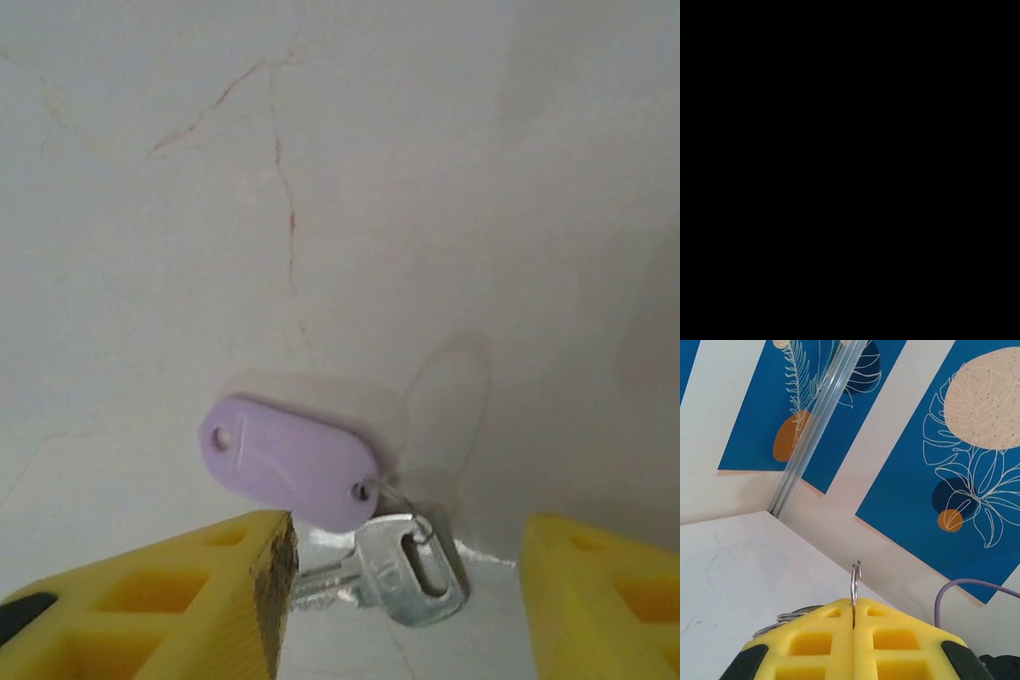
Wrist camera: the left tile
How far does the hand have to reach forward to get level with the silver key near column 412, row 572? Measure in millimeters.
13 millimeters.
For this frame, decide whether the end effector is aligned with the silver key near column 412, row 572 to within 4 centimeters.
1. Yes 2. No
1. Yes
